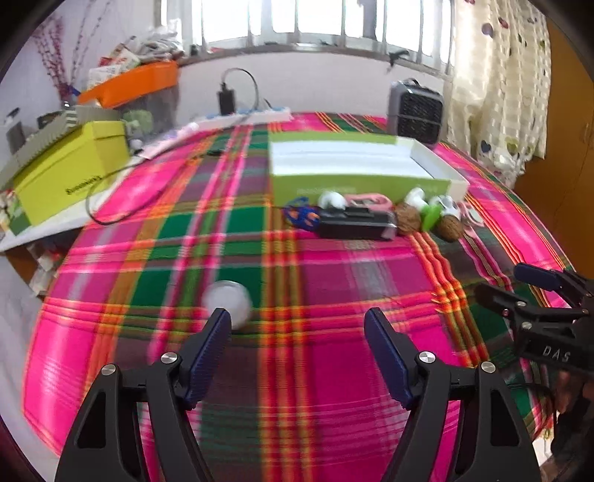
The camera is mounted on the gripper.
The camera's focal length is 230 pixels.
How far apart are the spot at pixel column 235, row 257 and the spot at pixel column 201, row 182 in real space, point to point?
They're about 6.0 inches apart.
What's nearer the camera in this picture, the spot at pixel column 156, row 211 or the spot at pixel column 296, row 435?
The spot at pixel column 296, row 435 is closer.
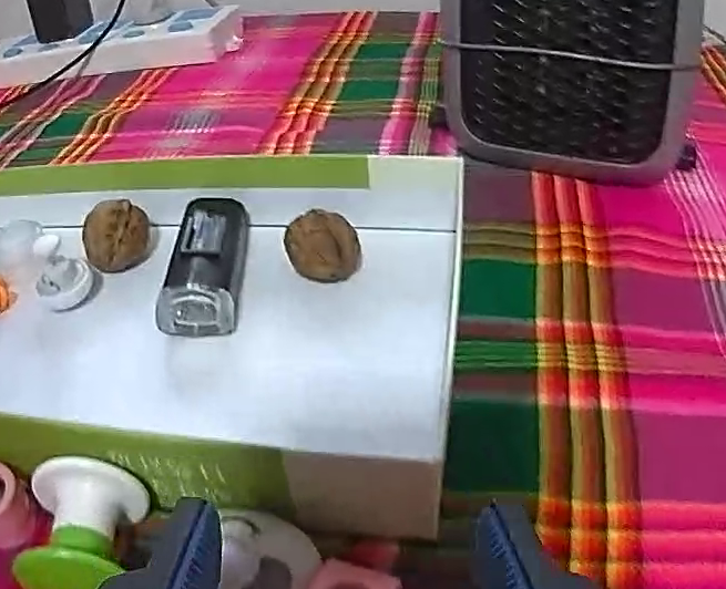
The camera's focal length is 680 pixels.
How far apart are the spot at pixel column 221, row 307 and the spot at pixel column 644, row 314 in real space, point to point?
They're about 6.1 inches apart.
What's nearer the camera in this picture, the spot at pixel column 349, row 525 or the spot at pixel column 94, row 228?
The spot at pixel column 349, row 525 is closer.
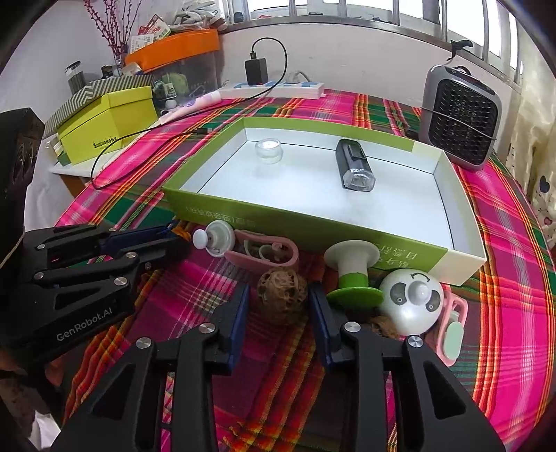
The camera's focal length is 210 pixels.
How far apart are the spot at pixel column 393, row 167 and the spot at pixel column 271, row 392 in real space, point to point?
They're about 9.1 inches apart.
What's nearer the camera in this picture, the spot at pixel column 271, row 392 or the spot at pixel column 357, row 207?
The spot at pixel column 271, row 392 is closer.
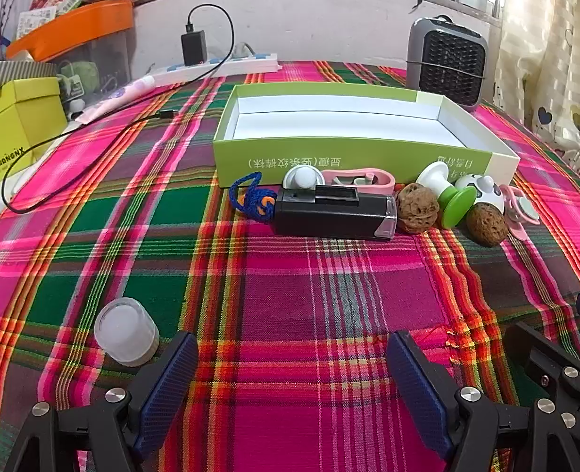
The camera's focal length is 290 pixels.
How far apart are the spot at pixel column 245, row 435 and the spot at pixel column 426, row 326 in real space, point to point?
They're about 3.7 inches apart.
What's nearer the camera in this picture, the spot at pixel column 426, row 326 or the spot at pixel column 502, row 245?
The spot at pixel column 426, row 326 is closer.
